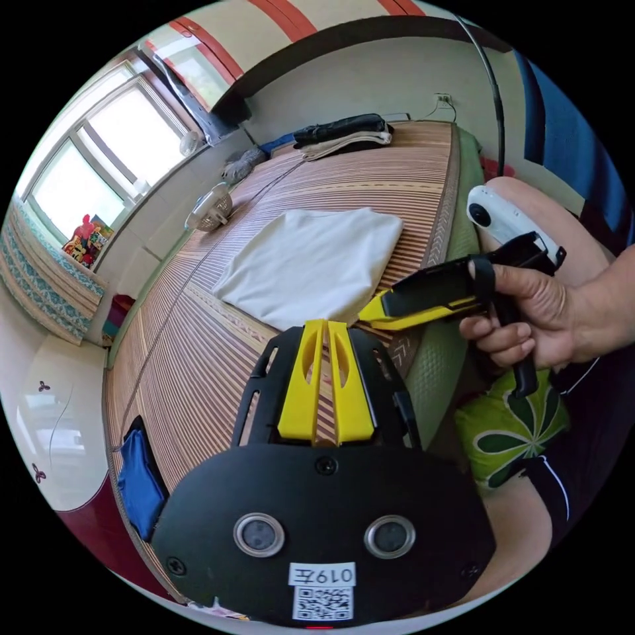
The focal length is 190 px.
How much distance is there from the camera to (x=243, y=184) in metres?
1.08

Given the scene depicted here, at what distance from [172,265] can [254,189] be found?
2.169 feet

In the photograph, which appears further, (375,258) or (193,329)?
(193,329)

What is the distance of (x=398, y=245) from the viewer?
0.29 metres

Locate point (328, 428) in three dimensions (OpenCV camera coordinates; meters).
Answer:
(0.009, 0.133, 0.209)

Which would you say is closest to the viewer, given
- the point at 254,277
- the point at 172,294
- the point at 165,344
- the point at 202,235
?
the point at 254,277

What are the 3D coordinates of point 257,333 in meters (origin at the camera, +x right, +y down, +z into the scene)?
(-0.114, 0.020, 0.321)

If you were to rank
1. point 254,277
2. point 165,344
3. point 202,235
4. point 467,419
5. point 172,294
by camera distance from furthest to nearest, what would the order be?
point 202,235 → point 172,294 → point 165,344 → point 254,277 → point 467,419

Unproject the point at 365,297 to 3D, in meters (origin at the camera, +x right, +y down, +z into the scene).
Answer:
(0.062, -0.034, 0.258)

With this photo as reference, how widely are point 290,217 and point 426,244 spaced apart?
0.32 m

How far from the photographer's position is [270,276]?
0.35 m

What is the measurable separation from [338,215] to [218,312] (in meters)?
0.34

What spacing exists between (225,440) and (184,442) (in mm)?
138

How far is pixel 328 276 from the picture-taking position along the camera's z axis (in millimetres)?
298

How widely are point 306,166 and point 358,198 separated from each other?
53.0cm

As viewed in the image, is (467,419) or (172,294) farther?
(172,294)

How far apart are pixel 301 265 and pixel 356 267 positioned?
0.11m

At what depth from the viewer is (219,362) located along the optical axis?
12.60 inches

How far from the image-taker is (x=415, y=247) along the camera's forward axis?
27.6 centimetres

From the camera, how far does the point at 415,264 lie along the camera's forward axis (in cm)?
26.4

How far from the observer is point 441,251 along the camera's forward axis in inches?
10.01

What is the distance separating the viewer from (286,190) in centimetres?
59.5

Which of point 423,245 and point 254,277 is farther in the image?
point 254,277
